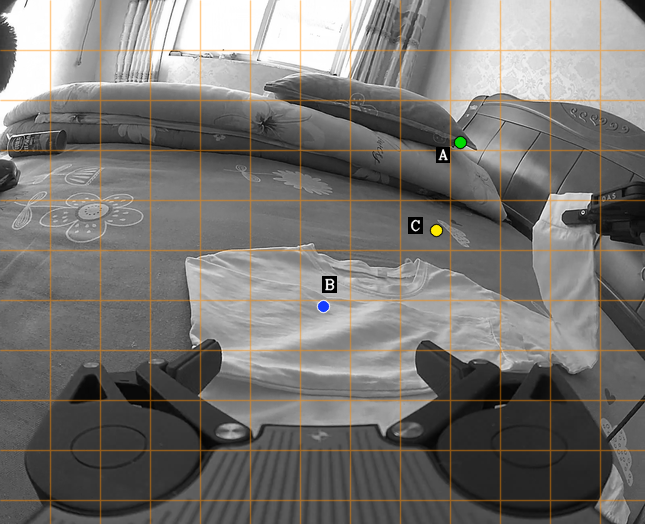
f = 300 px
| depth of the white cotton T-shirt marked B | 32.8 centimeters. |
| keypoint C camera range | 66.7 centimeters. |
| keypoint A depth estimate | 87.0 centimeters. |
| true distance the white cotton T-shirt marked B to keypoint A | 86.5 centimeters. |
